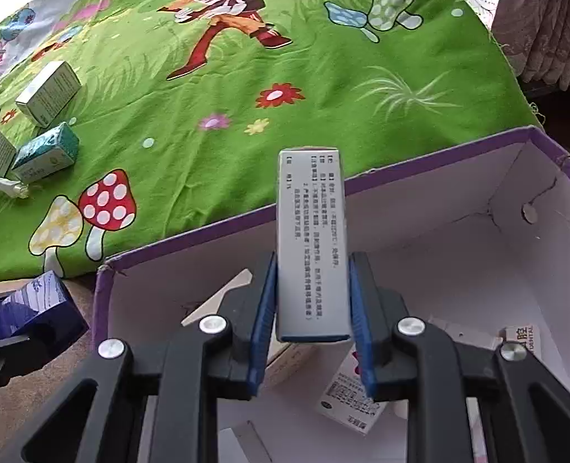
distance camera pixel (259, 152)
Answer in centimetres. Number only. 21
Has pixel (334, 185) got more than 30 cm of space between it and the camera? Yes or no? no
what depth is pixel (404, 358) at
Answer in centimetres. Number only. 8
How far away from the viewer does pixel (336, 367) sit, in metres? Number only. 0.24
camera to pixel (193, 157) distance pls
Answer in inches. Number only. 9
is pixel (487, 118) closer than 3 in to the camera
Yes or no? no
